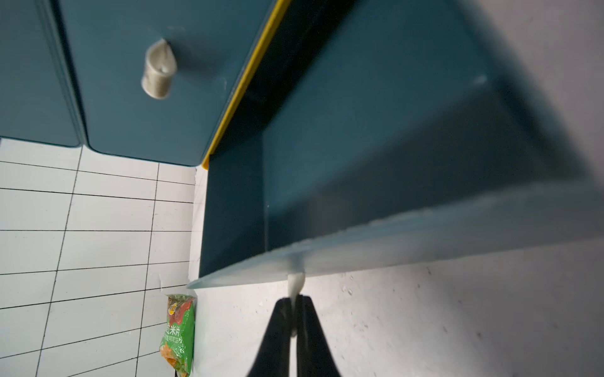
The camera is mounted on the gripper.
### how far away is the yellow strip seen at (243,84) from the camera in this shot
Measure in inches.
4.5

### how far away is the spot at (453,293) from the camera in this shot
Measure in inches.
3.6

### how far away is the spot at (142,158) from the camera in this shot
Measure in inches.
6.2

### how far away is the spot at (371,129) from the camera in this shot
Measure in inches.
4.0

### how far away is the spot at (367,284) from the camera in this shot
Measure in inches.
4.9

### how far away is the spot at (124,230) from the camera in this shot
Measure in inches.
21.8

